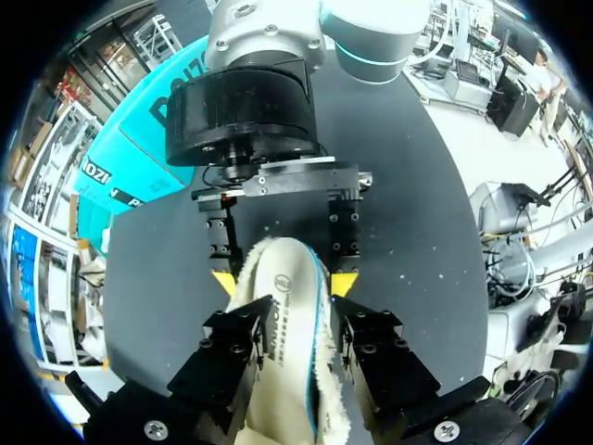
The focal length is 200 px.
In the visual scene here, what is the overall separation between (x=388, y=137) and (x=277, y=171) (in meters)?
0.186

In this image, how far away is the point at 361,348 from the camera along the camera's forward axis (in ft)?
0.211

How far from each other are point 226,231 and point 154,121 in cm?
20.0

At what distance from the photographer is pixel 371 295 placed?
0.545 ft

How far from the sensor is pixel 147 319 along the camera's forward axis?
0.199 m

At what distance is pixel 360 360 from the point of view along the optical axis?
0.192ft

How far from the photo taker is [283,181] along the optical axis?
11.9cm

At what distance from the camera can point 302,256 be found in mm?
140

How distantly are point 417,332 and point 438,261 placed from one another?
0.073 metres

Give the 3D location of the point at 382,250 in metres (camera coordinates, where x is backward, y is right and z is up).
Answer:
(-0.178, 0.078, -0.022)

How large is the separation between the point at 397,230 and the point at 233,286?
0.163 meters

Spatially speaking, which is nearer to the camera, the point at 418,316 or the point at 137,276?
the point at 418,316

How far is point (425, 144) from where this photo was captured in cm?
20.9

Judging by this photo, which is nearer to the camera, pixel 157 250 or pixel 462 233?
pixel 462 233

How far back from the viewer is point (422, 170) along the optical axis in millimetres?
198

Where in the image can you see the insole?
(279, 324)

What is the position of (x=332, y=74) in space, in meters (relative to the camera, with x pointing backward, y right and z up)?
(-0.297, 0.060, 0.303)

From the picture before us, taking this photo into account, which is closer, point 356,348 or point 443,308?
point 356,348
